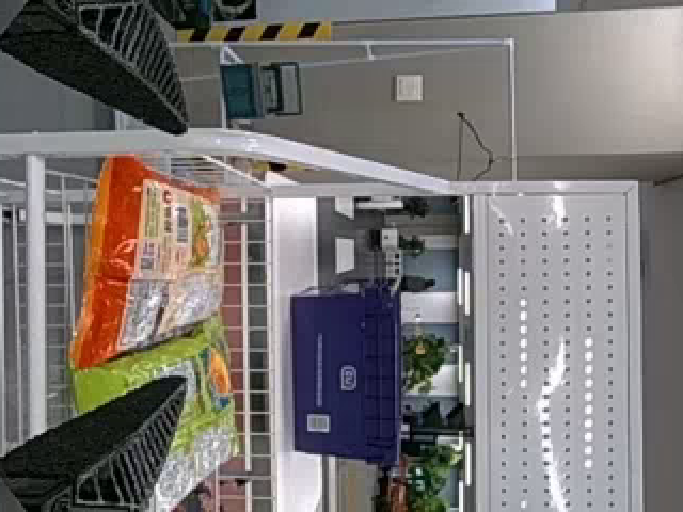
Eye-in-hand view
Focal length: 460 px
**Can you tell how far the spot at pixel x=449, y=171 is from the camera? Measure in m. Leave out the unit.**
2.22

**Which is the more faraway one, the spot at pixel x=312, y=259 or the spot at pixel x=483, y=99?**
spot at pixel x=483, y=99

**What distance separates the spot at pixel x=583, y=222 from the camera? Measure in m. Leave out the unit.**
0.52

**How far away from the viewer does the spot at pixel x=558, y=408 sit? Measure in m. Leave out the unit.**
0.53

**Distance between the spot at pixel x=560, y=235 and the spot at pixel x=410, y=30 please
Measure in m. Leave out the unit.**
1.97

**What's the depth of the spot at pixel x=410, y=30 in this frame? Measure in m. Leave out the unit.**
2.18

